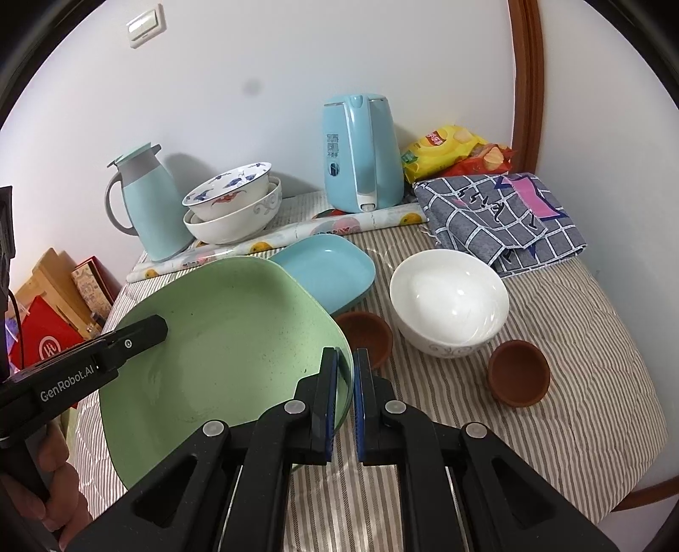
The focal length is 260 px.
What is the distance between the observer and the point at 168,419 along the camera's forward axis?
0.127 m

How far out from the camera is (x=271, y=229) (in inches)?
17.76

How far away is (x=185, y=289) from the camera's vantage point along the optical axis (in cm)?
15.4

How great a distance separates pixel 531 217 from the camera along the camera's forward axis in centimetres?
33.2

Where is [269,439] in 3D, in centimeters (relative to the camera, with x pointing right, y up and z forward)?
(-2.1, -4.1, 6.1)

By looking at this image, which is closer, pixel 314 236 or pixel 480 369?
pixel 480 369

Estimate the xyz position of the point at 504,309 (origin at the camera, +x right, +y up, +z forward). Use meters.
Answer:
(0.154, -0.020, 0.218)

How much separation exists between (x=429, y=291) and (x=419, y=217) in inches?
6.60

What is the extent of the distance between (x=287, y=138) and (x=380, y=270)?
34.8cm

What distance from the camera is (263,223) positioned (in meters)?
0.418

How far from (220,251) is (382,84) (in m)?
0.450

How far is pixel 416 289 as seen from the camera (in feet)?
0.916

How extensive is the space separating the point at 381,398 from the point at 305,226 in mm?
357

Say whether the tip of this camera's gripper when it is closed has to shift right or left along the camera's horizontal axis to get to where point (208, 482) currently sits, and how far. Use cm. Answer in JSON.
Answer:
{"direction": "left", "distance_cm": 3.4}

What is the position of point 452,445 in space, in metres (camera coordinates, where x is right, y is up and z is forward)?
(0.031, -0.046, 0.062)

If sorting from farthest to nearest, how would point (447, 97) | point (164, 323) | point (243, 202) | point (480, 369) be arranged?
point (447, 97), point (243, 202), point (480, 369), point (164, 323)

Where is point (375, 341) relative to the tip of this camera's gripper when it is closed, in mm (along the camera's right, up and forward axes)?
(31, -17, 134)

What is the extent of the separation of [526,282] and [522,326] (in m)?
0.079

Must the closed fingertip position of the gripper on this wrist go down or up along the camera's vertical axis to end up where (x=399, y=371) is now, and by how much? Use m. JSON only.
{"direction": "down", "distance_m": 0.048}

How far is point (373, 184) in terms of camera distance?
367 mm

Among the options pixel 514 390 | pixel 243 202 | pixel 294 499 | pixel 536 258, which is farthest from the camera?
pixel 243 202

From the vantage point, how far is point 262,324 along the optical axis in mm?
162

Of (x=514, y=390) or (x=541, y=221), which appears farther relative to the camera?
(x=541, y=221)

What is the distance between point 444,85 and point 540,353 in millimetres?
540

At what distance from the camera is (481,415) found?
204 millimetres

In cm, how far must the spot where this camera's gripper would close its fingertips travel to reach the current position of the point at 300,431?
6.1

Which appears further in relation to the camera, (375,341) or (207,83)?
(207,83)
